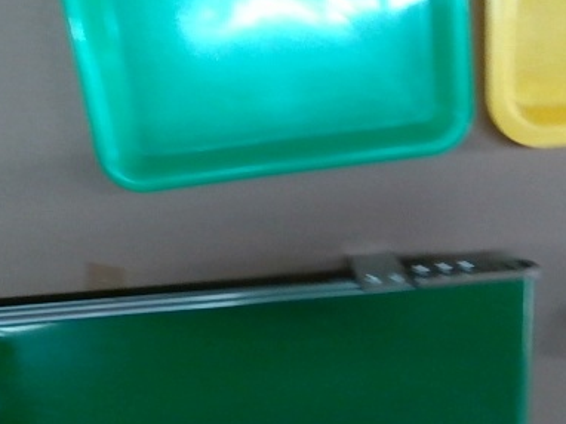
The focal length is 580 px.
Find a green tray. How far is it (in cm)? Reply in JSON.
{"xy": [262, 28], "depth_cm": 38.3}
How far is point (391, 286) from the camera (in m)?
0.366
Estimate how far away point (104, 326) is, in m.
0.374
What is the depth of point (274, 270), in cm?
43.5
